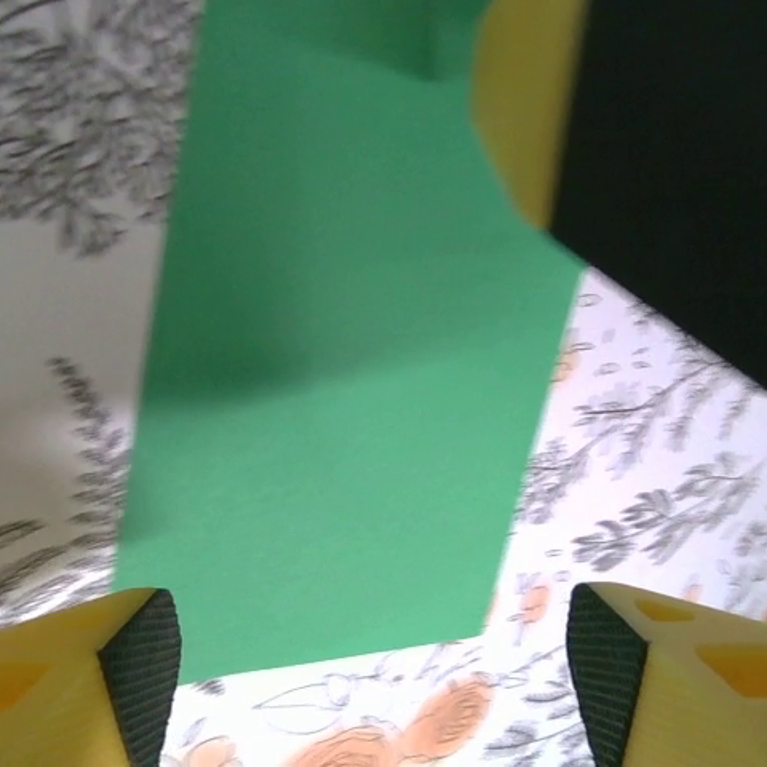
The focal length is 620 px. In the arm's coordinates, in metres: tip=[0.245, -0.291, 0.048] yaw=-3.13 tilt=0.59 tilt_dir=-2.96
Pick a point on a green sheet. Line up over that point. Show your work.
Green sheet: at (360, 310)
Spot straight below the gripper: (272, 511)
Offset right in the image ≈ 0.020 m
Offset up in the image ≈ 0.038 m
Image right, in the arm's axes = (cos(yaw), sin(yaw)) = (cos(-3.13), sin(-3.13)) = (-1.000, -0.012)
Image up, in the arm's axes = (-sin(yaw), cos(yaw)) = (0.012, -1.000)
Move = offset right × image right + offset up × image up = 0.020 × (-1.000, -0.012) + 0.038 × (0.012, -1.000) = (-0.020, -0.038) m
New position = tip + move = (0.245, -0.291) + (-0.020, -0.038) = (0.225, -0.329) m
Length of the move = √((-0.020)² + (-0.038)²) = 0.043 m
Lined up before moving (within 0.02 m)? 0.043 ≥ 0.02, so no
